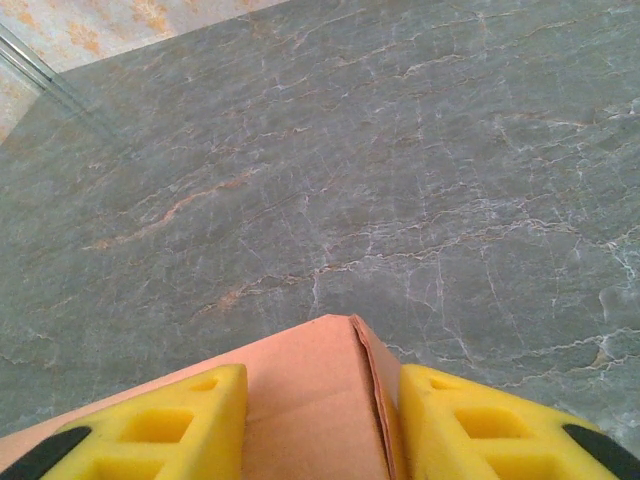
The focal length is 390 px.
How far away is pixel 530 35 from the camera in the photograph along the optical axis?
255 millimetres

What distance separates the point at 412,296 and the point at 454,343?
0.102 feet

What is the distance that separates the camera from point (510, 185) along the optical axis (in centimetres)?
20.7

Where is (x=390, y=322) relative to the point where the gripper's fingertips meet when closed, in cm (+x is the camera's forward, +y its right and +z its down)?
(10.4, 3.3, 0.8)

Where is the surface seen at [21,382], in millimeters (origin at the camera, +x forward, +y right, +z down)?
(291, -227, 110)

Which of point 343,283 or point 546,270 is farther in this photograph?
point 343,283

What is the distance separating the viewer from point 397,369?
0.335ft

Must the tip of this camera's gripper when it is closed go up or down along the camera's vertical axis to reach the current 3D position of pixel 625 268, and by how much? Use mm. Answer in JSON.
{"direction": "up", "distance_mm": 22}

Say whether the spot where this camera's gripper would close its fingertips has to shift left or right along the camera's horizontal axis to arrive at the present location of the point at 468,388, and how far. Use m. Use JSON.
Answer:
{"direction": "right", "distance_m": 0.028}

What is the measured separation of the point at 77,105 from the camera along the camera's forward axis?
53.7 centimetres

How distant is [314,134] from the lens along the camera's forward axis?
295mm

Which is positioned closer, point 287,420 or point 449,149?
point 287,420

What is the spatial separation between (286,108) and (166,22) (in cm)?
29.6

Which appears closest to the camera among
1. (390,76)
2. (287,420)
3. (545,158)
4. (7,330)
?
(287,420)

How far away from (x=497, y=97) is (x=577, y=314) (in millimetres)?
142

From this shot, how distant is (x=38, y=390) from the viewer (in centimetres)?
27.9

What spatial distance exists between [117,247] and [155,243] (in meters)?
0.04

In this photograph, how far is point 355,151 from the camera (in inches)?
10.53

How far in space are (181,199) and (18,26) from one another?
1.668ft

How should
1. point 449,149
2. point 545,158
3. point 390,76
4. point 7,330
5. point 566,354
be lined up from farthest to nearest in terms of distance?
point 7,330 > point 390,76 > point 449,149 > point 545,158 > point 566,354

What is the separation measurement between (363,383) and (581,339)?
12.3cm

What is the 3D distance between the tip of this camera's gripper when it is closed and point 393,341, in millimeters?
105

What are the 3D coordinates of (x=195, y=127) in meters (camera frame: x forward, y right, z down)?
(0.372, -0.123, -0.104)

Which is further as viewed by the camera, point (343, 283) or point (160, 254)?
point (160, 254)

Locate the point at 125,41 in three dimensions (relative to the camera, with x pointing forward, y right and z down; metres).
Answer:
(0.548, -0.281, -0.276)

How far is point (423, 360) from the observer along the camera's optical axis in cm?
18.1

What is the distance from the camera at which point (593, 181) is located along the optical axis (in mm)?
190
